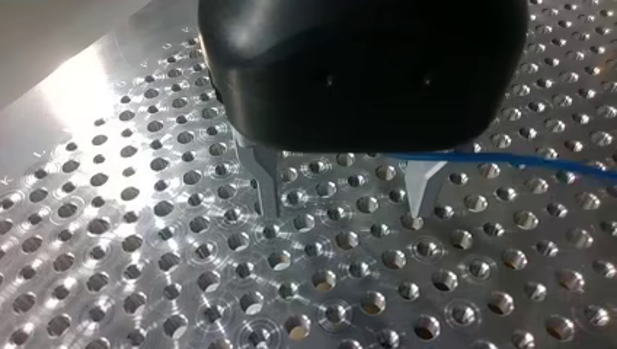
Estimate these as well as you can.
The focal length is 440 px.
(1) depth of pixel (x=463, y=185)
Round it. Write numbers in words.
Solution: Eight inches.
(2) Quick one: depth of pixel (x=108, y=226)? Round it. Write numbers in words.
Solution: Eight inches.
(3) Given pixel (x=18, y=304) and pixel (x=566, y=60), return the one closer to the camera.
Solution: Pixel (x=18, y=304).
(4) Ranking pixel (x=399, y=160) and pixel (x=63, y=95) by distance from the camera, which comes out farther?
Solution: Pixel (x=63, y=95).
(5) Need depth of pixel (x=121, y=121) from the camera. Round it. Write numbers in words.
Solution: Nine inches.
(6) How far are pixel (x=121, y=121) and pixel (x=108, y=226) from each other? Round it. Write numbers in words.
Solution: Three inches.
